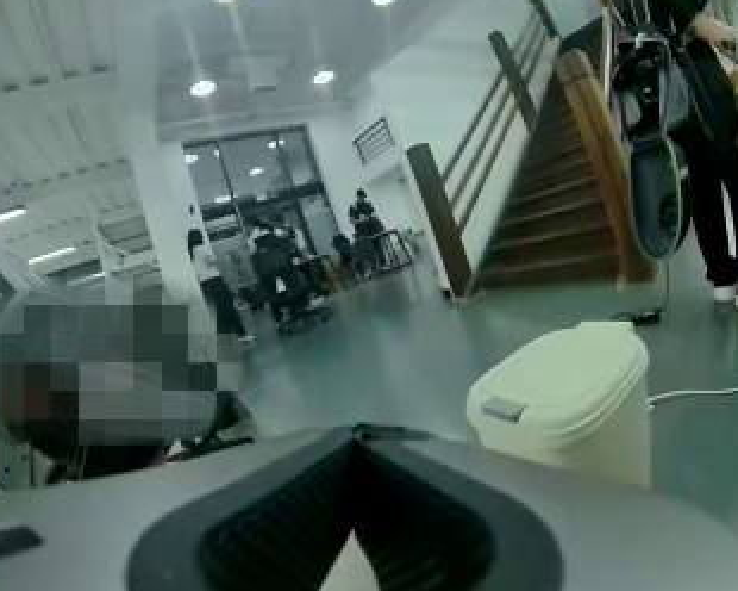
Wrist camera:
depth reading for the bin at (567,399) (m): 0.45
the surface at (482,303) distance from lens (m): 2.72
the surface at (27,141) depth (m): 2.42
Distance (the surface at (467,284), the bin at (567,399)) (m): 2.63
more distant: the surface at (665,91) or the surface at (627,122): surface at (627,122)
